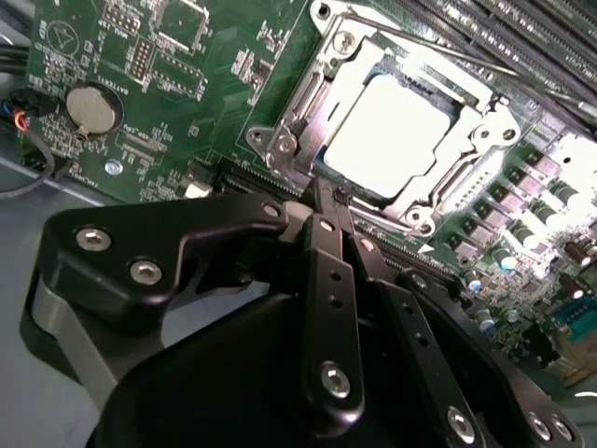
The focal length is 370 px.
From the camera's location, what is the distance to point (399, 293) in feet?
0.32

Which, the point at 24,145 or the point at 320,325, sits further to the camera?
the point at 24,145

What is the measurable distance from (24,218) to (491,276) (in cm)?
22.5

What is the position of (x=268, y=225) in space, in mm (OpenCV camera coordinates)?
(-8, 1, 103)

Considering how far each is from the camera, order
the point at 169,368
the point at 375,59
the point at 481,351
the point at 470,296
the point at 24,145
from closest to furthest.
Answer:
1. the point at 169,368
2. the point at 481,351
3. the point at 375,59
4. the point at 24,145
5. the point at 470,296

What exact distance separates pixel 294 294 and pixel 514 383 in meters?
0.06

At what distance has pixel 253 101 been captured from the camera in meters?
0.15

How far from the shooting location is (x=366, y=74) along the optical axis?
5.56 inches

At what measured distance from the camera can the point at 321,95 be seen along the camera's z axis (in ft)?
0.48

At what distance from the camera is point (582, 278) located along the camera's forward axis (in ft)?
0.64

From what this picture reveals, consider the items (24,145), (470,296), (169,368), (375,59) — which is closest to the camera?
(169,368)

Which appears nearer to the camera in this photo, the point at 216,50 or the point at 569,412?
the point at 216,50

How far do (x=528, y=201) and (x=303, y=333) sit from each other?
15.5 cm

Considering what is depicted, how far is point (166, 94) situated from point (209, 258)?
3.67 inches

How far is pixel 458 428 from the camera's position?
6.4 centimetres

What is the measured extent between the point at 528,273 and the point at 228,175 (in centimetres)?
16.6

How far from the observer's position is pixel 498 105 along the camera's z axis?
0.487ft

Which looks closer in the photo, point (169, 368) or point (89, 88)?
point (169, 368)

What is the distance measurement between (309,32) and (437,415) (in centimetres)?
13.3

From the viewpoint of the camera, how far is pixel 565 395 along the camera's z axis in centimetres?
19.8

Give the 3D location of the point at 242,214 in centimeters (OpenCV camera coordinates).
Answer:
(-1.5, -0.2, 10.1)

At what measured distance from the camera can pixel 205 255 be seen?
92 mm

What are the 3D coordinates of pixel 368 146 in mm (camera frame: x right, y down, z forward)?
(30, -32, 155)
